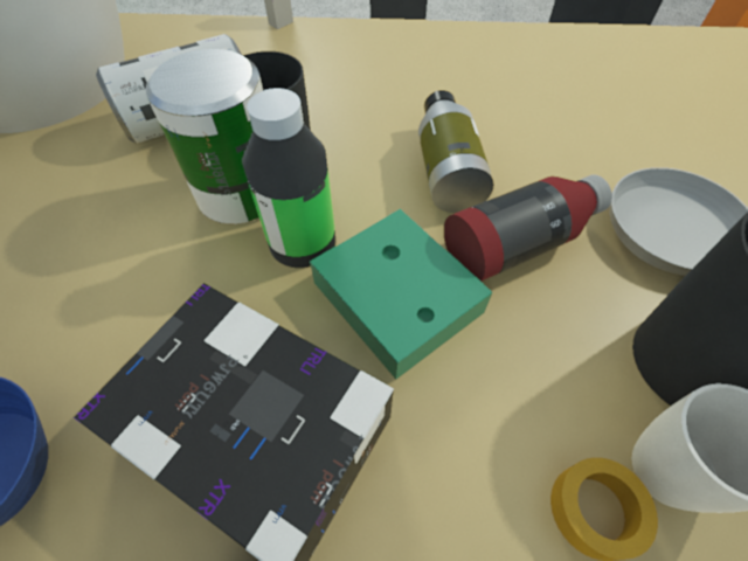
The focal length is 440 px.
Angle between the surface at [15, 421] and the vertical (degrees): 89°
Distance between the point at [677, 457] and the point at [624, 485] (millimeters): 39 millimetres
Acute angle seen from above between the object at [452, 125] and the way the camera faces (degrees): 4°
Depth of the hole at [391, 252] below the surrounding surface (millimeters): 7 millimetres
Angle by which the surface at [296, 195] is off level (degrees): 90°
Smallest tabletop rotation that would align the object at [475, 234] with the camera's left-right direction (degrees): 27°
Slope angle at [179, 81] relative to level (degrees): 0°
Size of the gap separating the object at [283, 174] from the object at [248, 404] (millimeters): 61 millimetres
